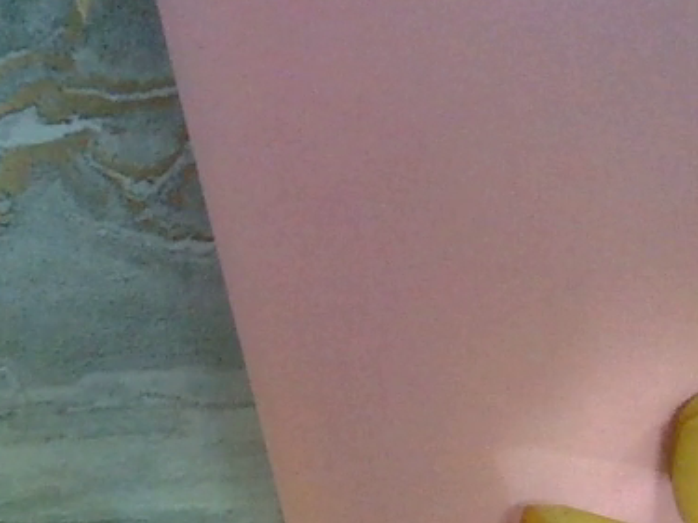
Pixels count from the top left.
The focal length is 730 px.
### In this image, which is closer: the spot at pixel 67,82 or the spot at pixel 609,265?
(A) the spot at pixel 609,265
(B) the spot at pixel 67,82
B

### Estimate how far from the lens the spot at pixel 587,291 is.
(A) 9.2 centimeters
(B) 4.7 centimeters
A

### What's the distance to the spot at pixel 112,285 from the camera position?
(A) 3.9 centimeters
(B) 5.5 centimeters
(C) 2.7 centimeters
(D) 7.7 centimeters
D

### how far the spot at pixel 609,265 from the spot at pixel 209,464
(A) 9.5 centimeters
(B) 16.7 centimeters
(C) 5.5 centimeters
C

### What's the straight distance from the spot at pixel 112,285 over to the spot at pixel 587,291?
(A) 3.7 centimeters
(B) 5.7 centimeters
B

